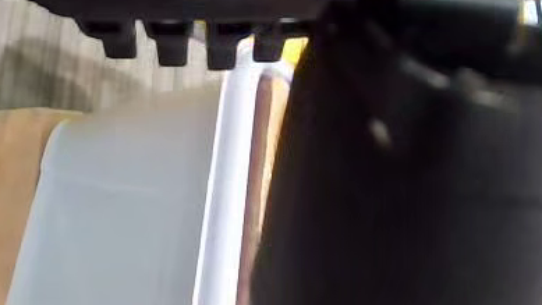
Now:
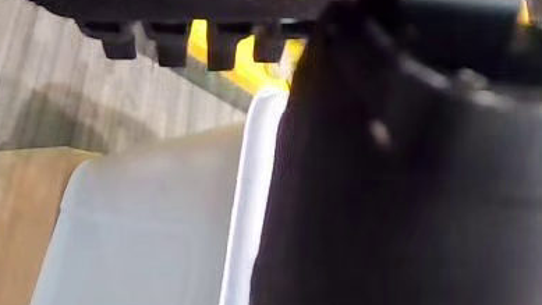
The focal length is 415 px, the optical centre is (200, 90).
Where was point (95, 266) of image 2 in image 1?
[77, 228]
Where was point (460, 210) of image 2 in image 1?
on the gripper
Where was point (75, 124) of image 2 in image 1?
[55, 80]
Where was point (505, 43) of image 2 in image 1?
on the gripper
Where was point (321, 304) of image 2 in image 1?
on the gripper
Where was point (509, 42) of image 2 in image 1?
on the gripper
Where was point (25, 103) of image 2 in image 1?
out of view
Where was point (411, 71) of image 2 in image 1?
on the gripper
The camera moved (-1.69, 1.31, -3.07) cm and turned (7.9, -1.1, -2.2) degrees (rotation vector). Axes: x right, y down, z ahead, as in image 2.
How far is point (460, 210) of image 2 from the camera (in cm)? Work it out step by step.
Same point in image 1: it moves with the camera, so can't triangulate
Estimated depth ≈ 4.5 cm
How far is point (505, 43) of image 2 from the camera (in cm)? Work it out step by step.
Same point in image 1: it moves with the camera, so can't triangulate
Estimated depth ≈ 4.8 cm
